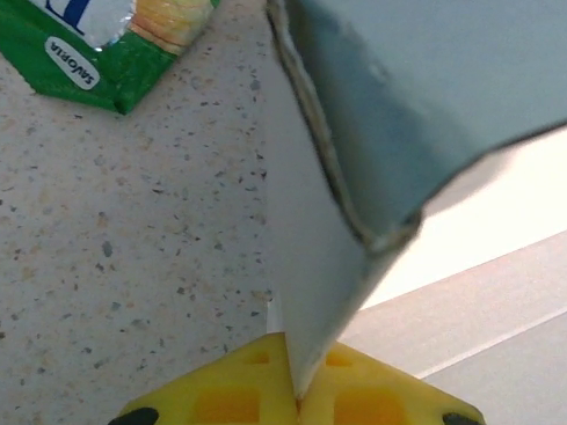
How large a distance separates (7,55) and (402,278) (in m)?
0.170

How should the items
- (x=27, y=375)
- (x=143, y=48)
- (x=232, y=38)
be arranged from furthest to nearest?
(x=232, y=38) → (x=143, y=48) → (x=27, y=375)

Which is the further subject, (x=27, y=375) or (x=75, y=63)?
(x=75, y=63)

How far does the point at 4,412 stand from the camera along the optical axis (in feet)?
0.458

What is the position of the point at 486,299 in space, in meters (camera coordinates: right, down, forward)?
(0.074, 0.032, 0.164)

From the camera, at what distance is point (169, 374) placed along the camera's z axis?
0.148 meters

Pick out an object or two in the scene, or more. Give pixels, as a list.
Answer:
- box (456, 60)

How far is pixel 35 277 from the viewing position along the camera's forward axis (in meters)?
0.152

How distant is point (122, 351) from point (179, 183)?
0.061m

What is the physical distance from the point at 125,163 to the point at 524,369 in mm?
161

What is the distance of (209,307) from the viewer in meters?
0.155

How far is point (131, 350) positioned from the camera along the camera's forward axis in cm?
14.9

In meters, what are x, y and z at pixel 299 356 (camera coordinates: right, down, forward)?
(0.003, 0.025, 0.078)

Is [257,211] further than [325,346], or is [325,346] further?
[257,211]

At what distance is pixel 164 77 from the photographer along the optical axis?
7.09 inches

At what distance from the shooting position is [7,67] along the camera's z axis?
6.84 inches

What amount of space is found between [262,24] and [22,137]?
106 millimetres

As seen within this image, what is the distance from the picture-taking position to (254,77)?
7.28 inches
